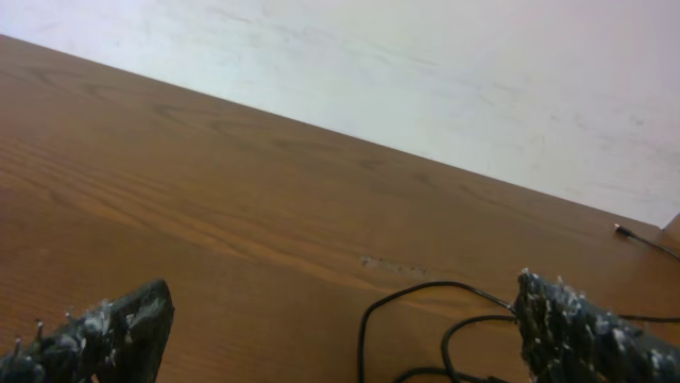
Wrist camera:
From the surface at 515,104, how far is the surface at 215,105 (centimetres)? Approximately 50.0 centimeters.
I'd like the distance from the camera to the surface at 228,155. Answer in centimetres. Approximately 46.6 centimeters.
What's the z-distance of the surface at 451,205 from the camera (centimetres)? Approximately 50.5 centimeters.
